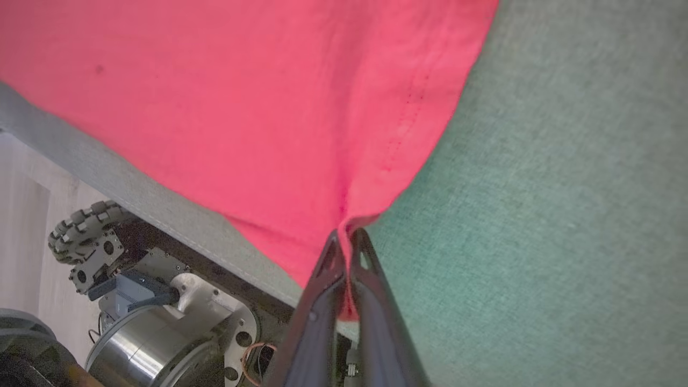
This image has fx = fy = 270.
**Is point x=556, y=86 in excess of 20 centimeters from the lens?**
no

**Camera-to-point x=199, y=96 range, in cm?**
14.2 centimeters

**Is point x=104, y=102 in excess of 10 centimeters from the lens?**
yes

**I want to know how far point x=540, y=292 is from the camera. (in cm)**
11.5 centimeters

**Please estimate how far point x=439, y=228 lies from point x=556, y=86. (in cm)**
7.1 centimeters

